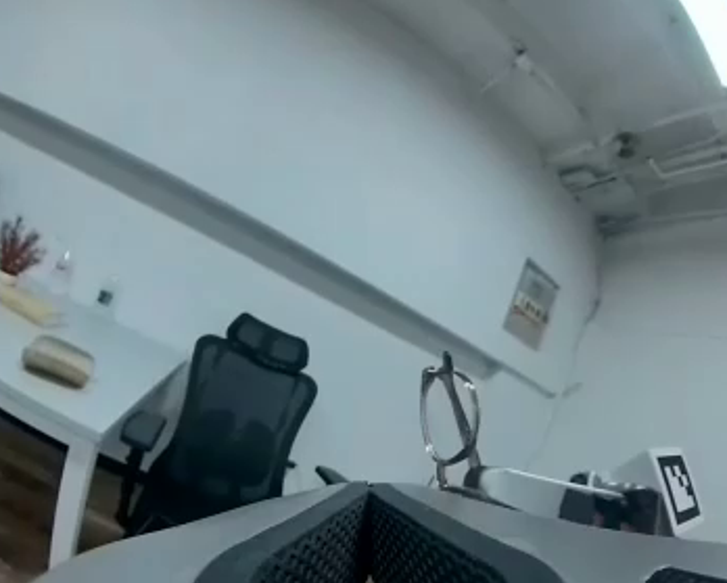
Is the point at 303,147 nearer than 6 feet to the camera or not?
yes
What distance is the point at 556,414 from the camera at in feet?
That's 6.8 feet.
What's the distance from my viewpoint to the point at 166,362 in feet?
I'd say 3.6 feet.
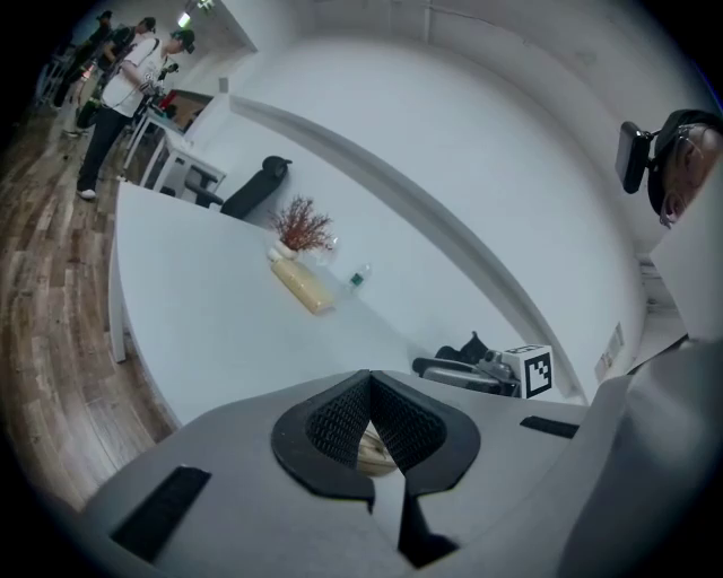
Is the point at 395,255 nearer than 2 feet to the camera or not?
no
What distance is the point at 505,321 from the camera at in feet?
That's 3.1 feet.
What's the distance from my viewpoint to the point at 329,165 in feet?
I'd say 3.5 feet.
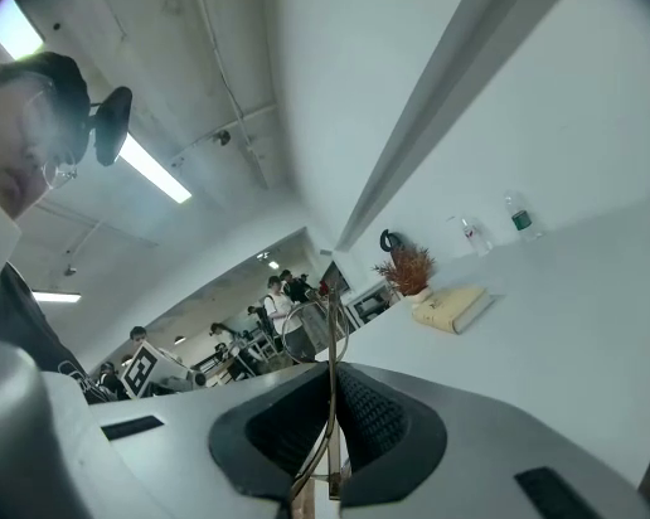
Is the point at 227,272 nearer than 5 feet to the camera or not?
no
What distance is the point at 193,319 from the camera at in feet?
That's 13.7 feet.
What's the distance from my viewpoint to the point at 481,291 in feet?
I'd say 1.4 feet.
